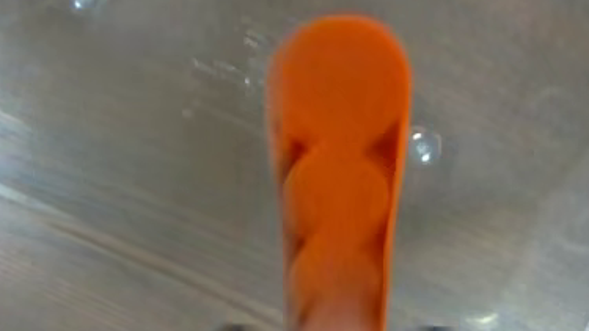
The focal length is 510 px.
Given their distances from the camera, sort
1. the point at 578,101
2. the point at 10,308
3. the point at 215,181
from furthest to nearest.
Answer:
the point at 10,308 > the point at 215,181 > the point at 578,101

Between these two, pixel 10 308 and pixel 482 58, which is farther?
pixel 10 308

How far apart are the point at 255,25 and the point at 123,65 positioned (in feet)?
0.156

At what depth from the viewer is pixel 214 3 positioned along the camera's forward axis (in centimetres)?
16.7

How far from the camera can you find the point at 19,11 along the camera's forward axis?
0.583 feet

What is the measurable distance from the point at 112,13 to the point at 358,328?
5.45 inches

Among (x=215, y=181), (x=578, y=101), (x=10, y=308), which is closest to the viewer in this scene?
(x=578, y=101)

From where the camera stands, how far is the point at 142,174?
0.185m

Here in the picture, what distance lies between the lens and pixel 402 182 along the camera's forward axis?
6.75 inches

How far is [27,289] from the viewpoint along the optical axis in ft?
0.669

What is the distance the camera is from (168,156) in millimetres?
182

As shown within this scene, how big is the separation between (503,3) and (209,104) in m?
0.101

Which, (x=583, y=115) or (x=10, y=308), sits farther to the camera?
(x=10, y=308)

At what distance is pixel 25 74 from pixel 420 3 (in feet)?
0.448

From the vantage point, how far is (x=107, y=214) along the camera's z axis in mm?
191

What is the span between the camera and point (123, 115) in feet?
0.593

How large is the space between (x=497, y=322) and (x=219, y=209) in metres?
0.108

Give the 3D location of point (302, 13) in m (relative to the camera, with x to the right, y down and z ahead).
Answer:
(0.003, -0.049, 0.163)

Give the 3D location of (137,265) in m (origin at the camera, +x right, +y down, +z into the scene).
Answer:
(-0.058, 0.037, 0.194)

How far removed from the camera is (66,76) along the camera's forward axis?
181 mm

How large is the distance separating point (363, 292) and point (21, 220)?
0.426 feet

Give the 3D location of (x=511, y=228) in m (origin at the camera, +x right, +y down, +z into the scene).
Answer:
(0.074, 0.022, 0.170)

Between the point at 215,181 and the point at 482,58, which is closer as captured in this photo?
the point at 482,58
